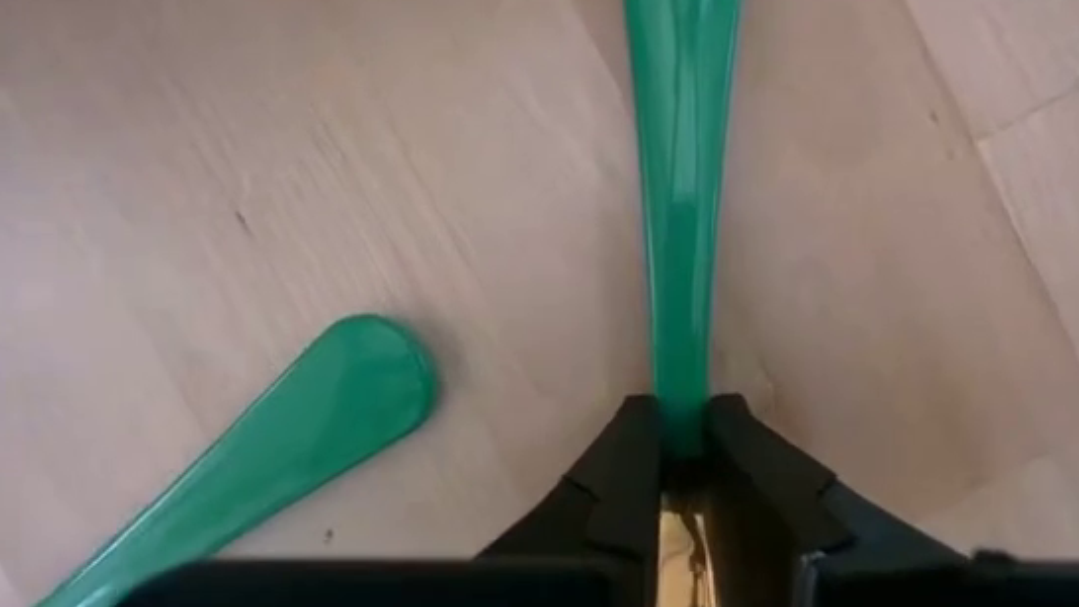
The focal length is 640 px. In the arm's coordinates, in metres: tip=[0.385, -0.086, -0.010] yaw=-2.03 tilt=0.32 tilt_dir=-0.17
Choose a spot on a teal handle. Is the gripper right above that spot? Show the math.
Teal handle: pixel (348, 402)
Going straight down, the gripper lands at: (683, 433)
Error right in the picture ≈ -0.052 m
Error up in the picture ≈ 0.006 m
Picture right, in the arm's axes = (cos(yaw), sin(yaw)) = (cos(-2.03), sin(-2.03)) = (-0.443, -0.896)
Picture up, in the arm's axes = (-sin(yaw), cos(yaw)) = (0.896, -0.443)
Move = error right * picture right + error up * picture up = -0.052 * (-0.443, -0.896) + 0.006 * (0.896, -0.443) = (0.028, 0.044) m
Target = tip + move = (0.385, -0.086) + (0.028, 0.044) = (0.413, -0.042) m
Length of the move = sqrt(0.028^2 + 0.044^2) = 0.052 m
Lined up (within 0.02 m)? 0.052 >= 0.02, so no
